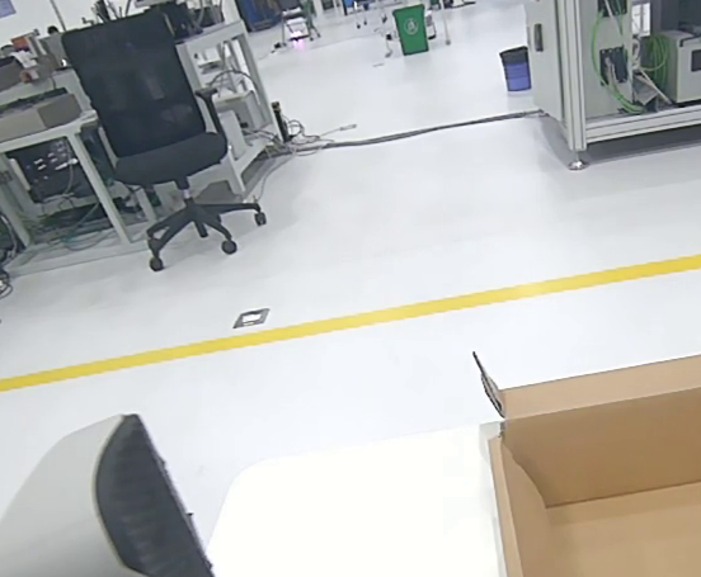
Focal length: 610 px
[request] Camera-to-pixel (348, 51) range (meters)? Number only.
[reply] 6.50
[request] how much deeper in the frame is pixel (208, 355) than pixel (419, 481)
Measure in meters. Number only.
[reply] 1.91
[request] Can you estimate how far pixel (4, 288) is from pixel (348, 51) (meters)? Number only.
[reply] 4.04
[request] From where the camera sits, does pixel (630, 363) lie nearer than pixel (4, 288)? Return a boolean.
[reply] True
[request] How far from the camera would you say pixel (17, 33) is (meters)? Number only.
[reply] 4.50
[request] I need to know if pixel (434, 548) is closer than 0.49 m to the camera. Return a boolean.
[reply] True
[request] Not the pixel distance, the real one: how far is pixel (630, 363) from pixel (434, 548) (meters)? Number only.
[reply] 1.47
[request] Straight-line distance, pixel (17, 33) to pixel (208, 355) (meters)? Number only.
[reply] 3.19
